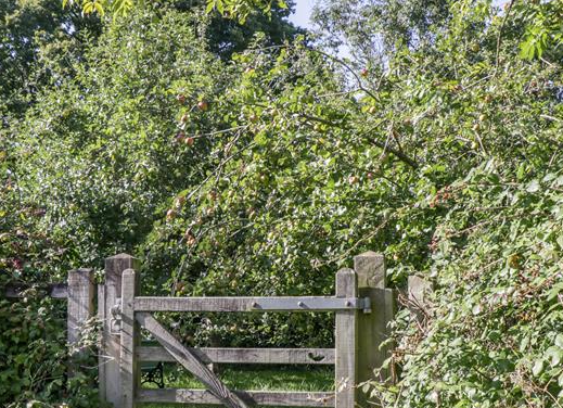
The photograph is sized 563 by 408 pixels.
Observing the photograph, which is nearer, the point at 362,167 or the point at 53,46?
the point at 362,167

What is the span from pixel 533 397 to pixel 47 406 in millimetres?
3248

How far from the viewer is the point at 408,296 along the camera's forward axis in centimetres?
444

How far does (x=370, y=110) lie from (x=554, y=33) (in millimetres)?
1739

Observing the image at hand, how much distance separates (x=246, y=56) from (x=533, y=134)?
9.96 feet

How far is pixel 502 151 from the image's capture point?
17.1ft

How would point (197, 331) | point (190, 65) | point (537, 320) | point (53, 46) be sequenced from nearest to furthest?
point (537, 320) < point (197, 331) < point (190, 65) < point (53, 46)

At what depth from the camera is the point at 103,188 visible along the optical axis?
950cm

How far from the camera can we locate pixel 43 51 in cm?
1836

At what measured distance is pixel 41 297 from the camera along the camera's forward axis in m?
5.50

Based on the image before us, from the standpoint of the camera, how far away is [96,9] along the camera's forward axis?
22.6 feet

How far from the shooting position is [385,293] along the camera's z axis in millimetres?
4753

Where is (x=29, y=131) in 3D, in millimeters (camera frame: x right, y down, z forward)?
(-4040, -1156, 12229)

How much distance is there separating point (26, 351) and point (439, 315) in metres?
3.06

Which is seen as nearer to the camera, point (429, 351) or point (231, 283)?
point (429, 351)

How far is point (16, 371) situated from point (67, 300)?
59cm

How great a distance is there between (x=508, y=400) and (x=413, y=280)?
1497 millimetres

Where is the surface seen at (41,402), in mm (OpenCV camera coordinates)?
(-1560, 1295, 4889)

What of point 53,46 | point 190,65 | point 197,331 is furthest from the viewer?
point 53,46

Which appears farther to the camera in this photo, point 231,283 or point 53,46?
point 53,46

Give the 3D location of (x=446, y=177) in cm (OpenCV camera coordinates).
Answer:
(126, -20, 554)

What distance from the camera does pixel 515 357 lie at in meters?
3.17

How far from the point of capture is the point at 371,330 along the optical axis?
187 inches
